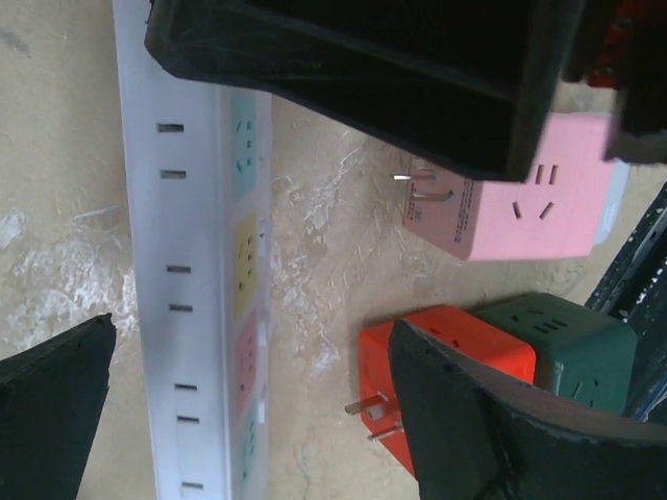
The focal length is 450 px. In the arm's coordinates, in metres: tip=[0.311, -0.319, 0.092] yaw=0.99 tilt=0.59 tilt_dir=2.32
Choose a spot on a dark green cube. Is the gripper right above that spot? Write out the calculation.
Dark green cube: at (583, 343)
Spot straight below the gripper: (248, 314)
Error right in the picture ≈ 0.158 m
Error up in the picture ≈ -0.030 m
Picture right, in the arm's axes = (cos(yaw), sin(yaw)) = (cos(0.99), sin(0.99)) = (0.549, 0.836)
Picture up, in the arm's axes = (-sin(yaw), cos(yaw)) = (-0.836, 0.549)
Move = error right × picture right + error up × picture up = 0.158 × (0.549, 0.836) + (-0.030) × (-0.836, 0.549) = (0.112, 0.116) m
Goal = tip + move = (0.311, -0.319) + (0.112, 0.116) = (0.423, -0.203) m
Length of the move = √(0.112² + 0.116²) = 0.161 m
Lined up (within 0.02 m)? 0.161 ≥ 0.02, so no
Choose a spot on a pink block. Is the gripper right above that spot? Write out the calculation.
Pink block: at (503, 221)
Spot straight below the gripper: (248, 314)
Error right in the picture ≈ 0.102 m
Error up in the picture ≈ 0.030 m
Picture right, in the arm's axes = (cos(yaw), sin(yaw)) = (cos(0.99), sin(0.99)) = (0.549, 0.836)
Picture up, in the arm's axes = (-sin(yaw), cos(yaw)) = (-0.836, 0.549)
Move = error right × picture right + error up × picture up = 0.102 × (0.549, 0.836) + 0.030 × (-0.836, 0.549) = (0.031, 0.102) m
Goal = tip + move = (0.311, -0.319) + (0.031, 0.102) = (0.342, -0.217) m
Length of the move = √(0.031² + 0.102²) = 0.107 m
Lined up (within 0.02 m)? 0.107 ≥ 0.02, so no
